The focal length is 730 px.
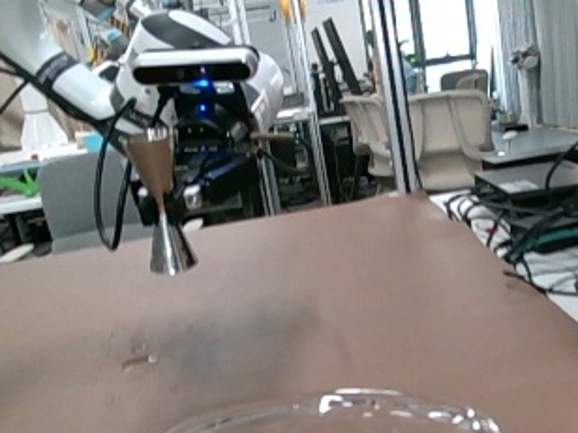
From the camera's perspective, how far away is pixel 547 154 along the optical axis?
4.530 ft

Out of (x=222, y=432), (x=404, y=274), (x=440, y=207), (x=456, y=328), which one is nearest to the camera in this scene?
(x=222, y=432)

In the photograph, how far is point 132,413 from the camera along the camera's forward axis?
692mm

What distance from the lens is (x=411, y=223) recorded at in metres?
1.232

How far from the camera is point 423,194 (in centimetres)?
146.2

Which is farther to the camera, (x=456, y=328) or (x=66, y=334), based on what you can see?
(x=66, y=334)

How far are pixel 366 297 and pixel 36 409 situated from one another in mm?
386

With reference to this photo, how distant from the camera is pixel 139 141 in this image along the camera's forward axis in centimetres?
69.5

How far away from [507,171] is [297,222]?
0.412m

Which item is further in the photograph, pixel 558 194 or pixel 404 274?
pixel 558 194

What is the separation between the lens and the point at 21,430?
706mm

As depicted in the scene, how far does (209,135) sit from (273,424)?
2.165 ft

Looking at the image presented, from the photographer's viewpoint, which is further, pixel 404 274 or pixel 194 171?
pixel 404 274

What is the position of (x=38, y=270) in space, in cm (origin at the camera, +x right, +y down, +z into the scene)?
(-45.0, 10.3, 141.0)

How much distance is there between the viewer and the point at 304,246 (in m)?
1.220

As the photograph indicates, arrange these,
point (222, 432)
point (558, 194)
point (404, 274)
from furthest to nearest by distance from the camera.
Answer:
point (558, 194), point (404, 274), point (222, 432)

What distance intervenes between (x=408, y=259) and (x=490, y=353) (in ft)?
1.217

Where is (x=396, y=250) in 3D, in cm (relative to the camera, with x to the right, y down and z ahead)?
(16.4, 5.1, 108.5)

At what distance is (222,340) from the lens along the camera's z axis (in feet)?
2.767

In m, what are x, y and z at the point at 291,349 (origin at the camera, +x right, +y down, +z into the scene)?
(0.004, 0.142, 0.774)

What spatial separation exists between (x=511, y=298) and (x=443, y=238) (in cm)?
30.8

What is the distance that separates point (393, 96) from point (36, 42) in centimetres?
75.4

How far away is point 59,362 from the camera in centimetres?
87.2
